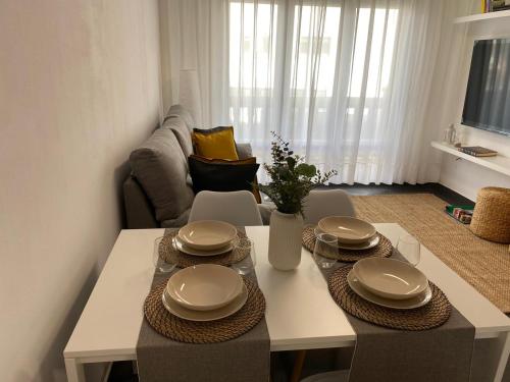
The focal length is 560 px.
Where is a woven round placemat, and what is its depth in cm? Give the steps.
Position in the image: (388, 314)
Edges: (329, 292), (447, 319)
Size in pixels = √((447 − 329)² + (319 − 292)²) = 121 px
Real size ≈ 39.1 cm
Distance from the camera = focal length × real size ÷ size in pixels = 560 × 39.1 ÷ 121 = 181.0 cm
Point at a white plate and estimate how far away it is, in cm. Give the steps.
Position in the image: (205, 314)
Edges: (167, 310), (243, 306)
Size in pixels = √((243 − 167)² + (310 − 306)²) = 76 px
Real size ≈ 24.0 cm
Distance from the camera = focal length × real size ÷ size in pixels = 560 × 24.0 ÷ 76 = 176.8 cm
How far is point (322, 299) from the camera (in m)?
1.91
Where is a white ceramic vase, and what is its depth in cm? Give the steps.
Position in the image: (285, 240)
Edges: (285, 270), (286, 214)
Size in pixels = √((286 − 285)² + (270 − 214)²) = 56 px
Real size ≈ 20.4 cm
Distance from the camera = focal length × real size ÷ size in pixels = 560 × 20.4 ÷ 56 = 204.0 cm
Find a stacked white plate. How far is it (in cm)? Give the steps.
Position in the image: (204, 292)
Edges: (161, 296), (247, 289)
Size in pixels = √((247 − 161)² + (296 − 289)²) = 86 px
Real size ≈ 28.4 cm
Distance from the camera = focal length × real size ÷ size in pixels = 560 × 28.4 ÷ 86 = 184.9 cm
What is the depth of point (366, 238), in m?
2.23
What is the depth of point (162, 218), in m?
2.90
